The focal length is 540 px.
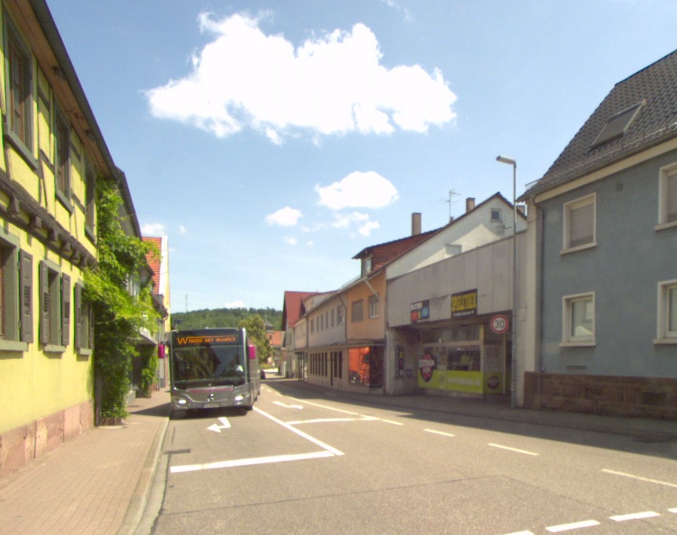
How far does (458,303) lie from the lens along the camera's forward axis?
21134 millimetres

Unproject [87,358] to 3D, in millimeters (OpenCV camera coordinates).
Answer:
(-5782, 2234, 13435)

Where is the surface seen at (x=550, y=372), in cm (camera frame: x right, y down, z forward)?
(646, 310, 1527)

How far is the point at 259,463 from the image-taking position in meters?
9.40

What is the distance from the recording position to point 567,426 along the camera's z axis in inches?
472

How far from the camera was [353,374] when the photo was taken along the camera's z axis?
34388mm

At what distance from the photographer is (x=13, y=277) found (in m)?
8.68

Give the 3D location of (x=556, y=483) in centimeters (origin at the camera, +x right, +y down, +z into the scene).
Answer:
(294, 286, 650)

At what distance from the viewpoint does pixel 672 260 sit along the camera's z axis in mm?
11727

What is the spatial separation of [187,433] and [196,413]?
6.46 m

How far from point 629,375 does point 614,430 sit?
210 centimetres

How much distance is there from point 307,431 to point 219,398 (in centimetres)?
521

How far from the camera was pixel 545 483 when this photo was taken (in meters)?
6.54

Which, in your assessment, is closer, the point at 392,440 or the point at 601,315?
the point at 392,440

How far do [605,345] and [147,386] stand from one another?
83.0ft

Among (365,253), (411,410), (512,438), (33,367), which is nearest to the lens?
(33,367)

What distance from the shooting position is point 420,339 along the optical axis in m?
27.7

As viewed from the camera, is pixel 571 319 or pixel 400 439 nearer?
pixel 400 439

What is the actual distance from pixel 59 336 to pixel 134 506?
564 centimetres

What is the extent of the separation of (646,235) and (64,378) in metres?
13.4

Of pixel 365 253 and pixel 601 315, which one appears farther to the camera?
pixel 365 253

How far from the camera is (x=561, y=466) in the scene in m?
7.67

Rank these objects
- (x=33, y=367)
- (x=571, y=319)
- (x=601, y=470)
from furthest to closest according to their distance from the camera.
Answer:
(x=571, y=319) → (x=33, y=367) → (x=601, y=470)
